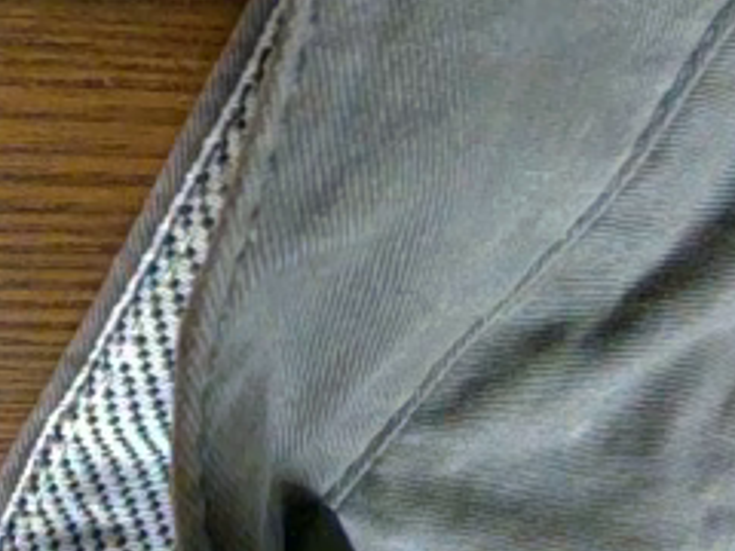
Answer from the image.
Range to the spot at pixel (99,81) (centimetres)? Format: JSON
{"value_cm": 8}
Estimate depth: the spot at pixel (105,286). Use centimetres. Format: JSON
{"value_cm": 9}
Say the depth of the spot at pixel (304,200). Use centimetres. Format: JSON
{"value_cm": 8}
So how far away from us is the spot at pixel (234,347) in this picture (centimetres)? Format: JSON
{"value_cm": 9}
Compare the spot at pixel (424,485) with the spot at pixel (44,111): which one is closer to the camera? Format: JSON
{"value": "spot at pixel (44,111)"}
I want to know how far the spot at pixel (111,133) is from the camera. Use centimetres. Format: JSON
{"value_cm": 8}
